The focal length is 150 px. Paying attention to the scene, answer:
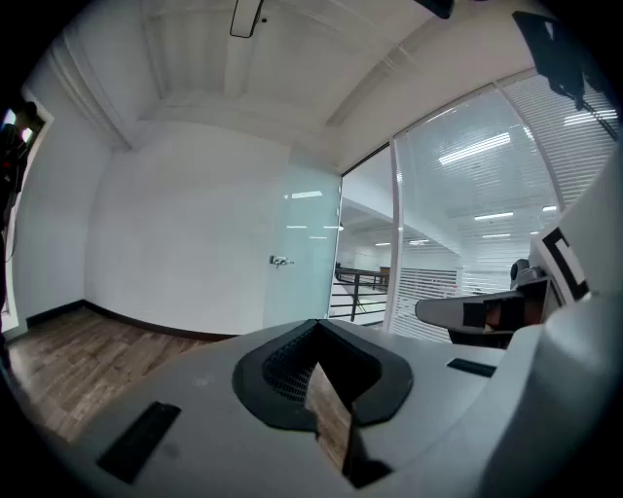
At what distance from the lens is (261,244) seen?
1604 mm

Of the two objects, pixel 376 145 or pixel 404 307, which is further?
pixel 376 145

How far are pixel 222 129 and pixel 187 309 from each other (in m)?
2.18

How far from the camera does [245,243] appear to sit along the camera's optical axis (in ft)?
5.01

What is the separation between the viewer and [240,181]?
1.51 meters

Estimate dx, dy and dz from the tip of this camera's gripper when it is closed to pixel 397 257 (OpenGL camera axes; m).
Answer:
(0.639, -0.022, -0.947)

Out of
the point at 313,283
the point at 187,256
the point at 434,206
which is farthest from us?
the point at 313,283

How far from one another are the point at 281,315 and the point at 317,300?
1.652ft

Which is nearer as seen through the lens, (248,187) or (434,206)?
(434,206)

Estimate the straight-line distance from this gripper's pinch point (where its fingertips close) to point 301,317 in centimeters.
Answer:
185.9

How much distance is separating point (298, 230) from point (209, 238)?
101.2cm

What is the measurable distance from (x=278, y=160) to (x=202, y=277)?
1.65 meters

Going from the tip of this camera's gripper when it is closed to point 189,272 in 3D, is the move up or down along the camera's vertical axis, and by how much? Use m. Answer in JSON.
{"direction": "down", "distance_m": 0.211}

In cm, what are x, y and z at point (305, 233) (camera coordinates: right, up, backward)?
(-11.7, 17.2, -183.0)

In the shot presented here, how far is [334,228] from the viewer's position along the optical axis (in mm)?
2020

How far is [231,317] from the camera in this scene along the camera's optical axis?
1.42 metres

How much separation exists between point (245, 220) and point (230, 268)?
22.03 inches

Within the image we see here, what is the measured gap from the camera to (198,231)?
51.53 inches

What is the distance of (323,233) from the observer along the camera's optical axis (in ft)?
6.37

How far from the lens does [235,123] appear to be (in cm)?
145.1

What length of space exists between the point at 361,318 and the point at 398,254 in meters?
1.89

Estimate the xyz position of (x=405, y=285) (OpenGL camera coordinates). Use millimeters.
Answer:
(675, -282, -975)

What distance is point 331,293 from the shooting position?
195.6cm

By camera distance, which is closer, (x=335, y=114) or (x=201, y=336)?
(x=201, y=336)

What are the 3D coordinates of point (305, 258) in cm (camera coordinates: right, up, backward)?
(-11.6, -13.3, -181.9)

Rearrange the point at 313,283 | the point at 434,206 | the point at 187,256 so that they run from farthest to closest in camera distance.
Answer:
the point at 313,283 > the point at 187,256 > the point at 434,206

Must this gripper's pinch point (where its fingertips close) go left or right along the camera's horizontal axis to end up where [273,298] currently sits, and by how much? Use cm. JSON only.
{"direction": "left", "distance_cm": 48.9}
